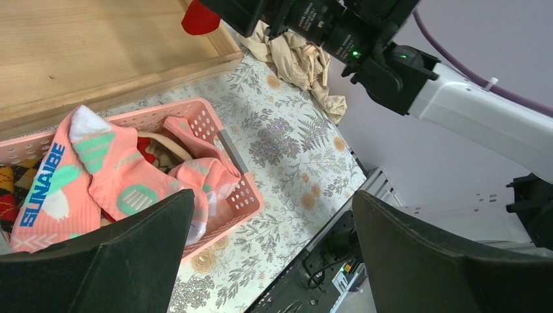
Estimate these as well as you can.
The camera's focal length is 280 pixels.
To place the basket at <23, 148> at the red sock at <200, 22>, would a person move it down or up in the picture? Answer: up
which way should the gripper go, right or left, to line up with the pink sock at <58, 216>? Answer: left
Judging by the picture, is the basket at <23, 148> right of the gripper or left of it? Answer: left
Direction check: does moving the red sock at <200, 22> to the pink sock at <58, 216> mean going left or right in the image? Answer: left
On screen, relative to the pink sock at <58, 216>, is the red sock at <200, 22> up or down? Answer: up
